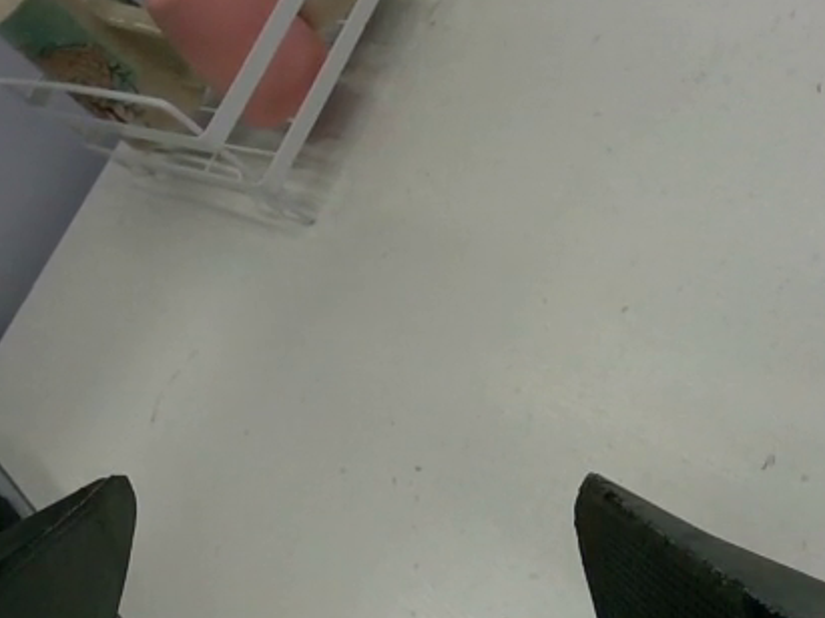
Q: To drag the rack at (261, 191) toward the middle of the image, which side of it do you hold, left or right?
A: Right
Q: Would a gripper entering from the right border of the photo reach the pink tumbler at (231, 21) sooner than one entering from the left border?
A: No
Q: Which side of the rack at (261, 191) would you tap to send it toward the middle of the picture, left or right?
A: Left
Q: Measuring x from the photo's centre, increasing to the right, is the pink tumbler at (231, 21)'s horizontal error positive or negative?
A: Negative
